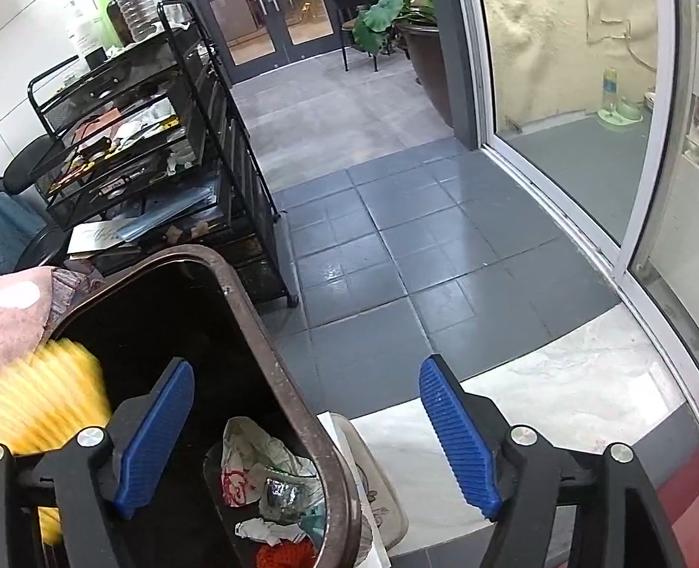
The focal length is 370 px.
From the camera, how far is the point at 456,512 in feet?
2.06

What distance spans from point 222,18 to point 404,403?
166.64 inches

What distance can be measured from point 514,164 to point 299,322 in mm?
990

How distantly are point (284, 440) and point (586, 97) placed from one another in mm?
1806

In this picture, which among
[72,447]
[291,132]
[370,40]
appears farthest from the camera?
[291,132]

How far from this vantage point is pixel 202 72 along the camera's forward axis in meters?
0.71

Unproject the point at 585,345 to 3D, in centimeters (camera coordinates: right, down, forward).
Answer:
(60.8, 16.0, 80.5)

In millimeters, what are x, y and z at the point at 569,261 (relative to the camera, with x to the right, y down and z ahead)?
(669, -59, 981)

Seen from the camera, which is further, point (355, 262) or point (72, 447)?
point (355, 262)

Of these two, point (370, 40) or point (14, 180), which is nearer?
point (14, 180)

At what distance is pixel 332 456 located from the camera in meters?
0.17

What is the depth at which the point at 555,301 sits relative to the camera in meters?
0.92

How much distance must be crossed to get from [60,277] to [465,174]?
1.37m

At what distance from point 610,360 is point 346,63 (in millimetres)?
3260

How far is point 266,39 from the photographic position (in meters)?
3.45

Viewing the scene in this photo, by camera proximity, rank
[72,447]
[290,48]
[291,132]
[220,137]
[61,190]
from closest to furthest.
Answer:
[72,447]
[61,190]
[220,137]
[291,132]
[290,48]

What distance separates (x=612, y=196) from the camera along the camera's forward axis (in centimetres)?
100.5

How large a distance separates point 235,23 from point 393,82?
87.47 inches

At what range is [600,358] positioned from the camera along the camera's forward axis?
2.522 feet

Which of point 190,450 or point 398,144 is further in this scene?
point 398,144

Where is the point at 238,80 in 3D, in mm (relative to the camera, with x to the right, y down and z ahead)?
(-1219, -2331, 3657)

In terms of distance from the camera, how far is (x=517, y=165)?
1269mm

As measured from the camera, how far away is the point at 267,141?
7.294 ft
